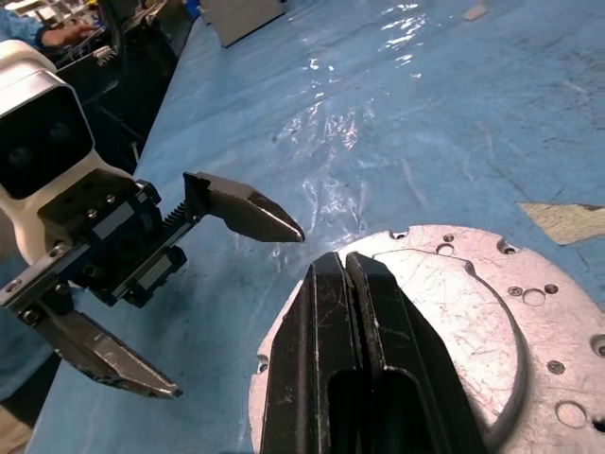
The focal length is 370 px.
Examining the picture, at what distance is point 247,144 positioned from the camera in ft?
1.11

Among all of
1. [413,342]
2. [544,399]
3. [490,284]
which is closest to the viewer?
[413,342]

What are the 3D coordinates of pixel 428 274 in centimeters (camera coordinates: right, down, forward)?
(4.0, 1.4, 11.4)

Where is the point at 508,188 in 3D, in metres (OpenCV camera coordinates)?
(0.100, -0.019, 0.176)

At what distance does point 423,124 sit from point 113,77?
0.602ft

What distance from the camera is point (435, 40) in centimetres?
32.1

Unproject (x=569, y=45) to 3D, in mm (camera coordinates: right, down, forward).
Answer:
(171, -116, 232)

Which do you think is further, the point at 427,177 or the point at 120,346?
the point at 427,177

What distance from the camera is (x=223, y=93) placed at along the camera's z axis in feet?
1.57

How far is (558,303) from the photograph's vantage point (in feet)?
0.33

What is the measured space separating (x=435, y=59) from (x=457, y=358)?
274 millimetres

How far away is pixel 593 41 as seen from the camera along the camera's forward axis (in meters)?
0.23

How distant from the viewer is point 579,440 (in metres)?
0.08

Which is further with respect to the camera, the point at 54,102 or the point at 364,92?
the point at 364,92

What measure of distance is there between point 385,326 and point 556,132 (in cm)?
18.1

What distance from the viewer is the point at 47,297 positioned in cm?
15.1

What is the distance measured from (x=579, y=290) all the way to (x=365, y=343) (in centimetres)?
7.6

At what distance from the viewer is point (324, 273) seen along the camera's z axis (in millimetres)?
85

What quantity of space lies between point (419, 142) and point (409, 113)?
0.122 ft

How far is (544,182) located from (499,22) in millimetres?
195

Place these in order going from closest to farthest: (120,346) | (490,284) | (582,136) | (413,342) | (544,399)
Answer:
(413,342), (544,399), (490,284), (120,346), (582,136)

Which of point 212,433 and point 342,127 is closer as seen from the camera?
point 212,433

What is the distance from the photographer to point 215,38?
0.78 meters
